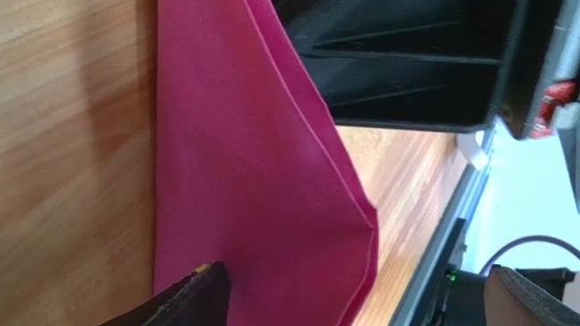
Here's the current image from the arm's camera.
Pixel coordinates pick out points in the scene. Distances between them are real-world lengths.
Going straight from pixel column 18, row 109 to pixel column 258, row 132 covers 4.8 cm.
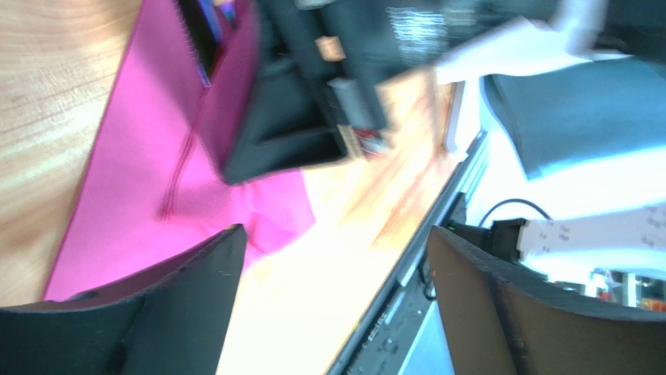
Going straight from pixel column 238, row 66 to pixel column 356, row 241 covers 21.2 cm.
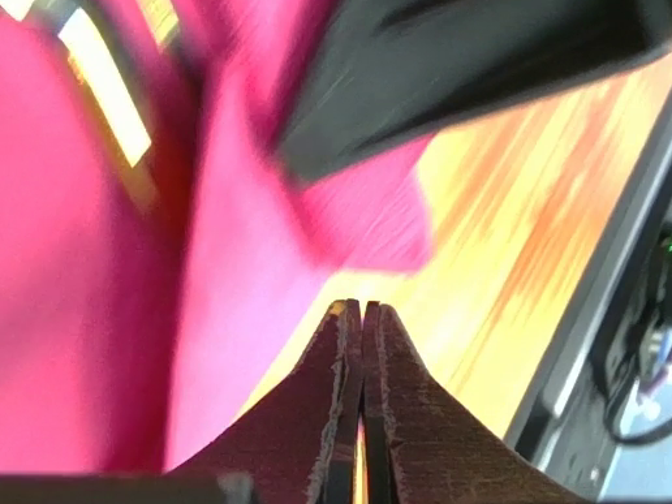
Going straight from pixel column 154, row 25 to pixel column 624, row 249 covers 37.3 cm.
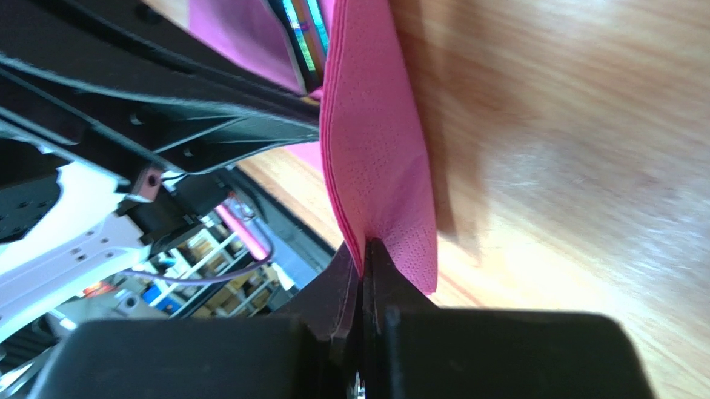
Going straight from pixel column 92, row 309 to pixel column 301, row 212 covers 77.6 cm.
